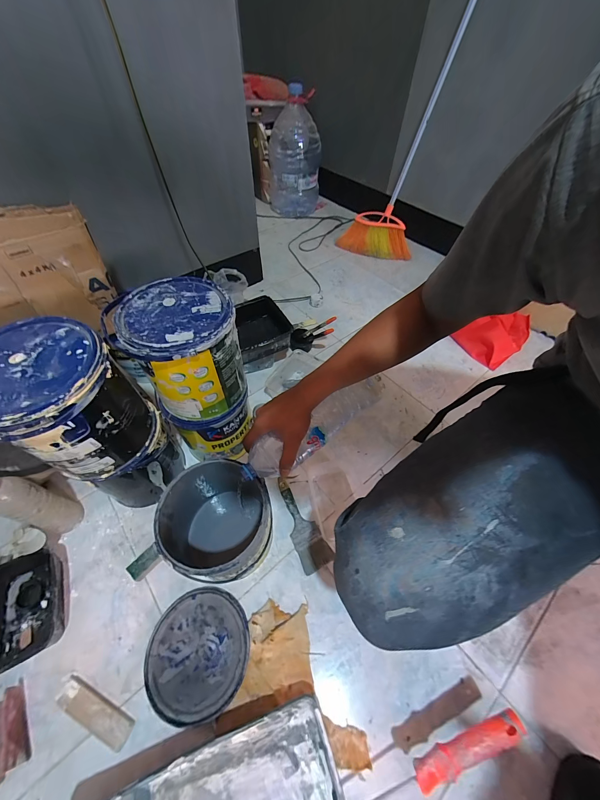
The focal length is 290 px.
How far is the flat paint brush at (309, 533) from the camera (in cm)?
63.7
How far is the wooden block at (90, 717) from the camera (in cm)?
46.6
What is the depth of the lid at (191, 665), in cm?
51.1
